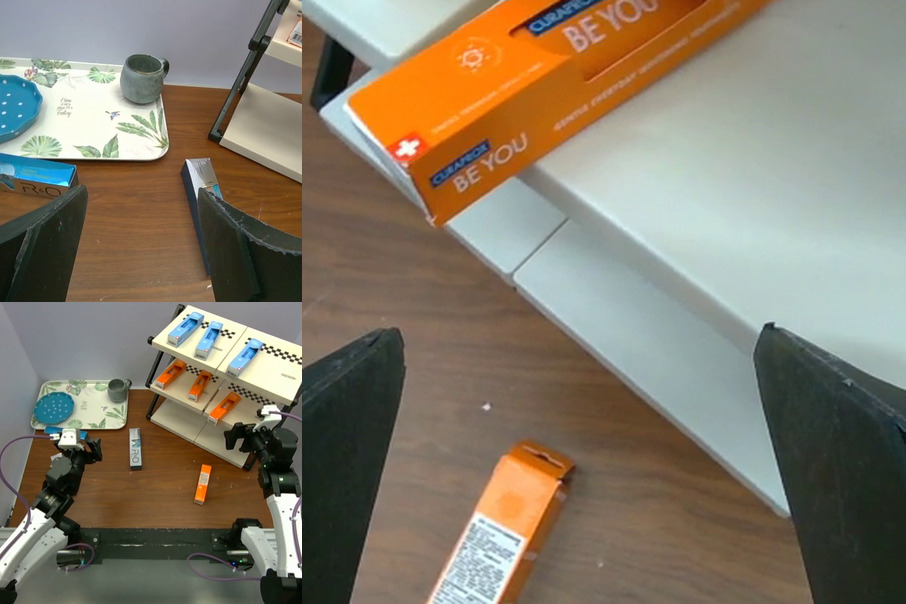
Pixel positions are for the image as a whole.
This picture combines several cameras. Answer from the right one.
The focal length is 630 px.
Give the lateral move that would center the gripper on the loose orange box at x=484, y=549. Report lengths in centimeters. left by 5.5 cm
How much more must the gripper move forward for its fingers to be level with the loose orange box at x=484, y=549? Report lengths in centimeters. approximately 2.0 cm
